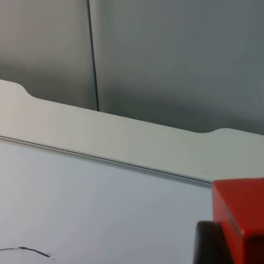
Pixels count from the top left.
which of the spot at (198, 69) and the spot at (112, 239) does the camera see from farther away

the spot at (198, 69)

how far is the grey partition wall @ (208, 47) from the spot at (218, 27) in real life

about 4.0 centimeters

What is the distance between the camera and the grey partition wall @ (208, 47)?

about 63.4 centimeters

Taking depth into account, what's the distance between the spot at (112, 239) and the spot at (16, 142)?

about 25.0 centimeters

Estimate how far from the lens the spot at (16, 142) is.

about 67.5 centimeters

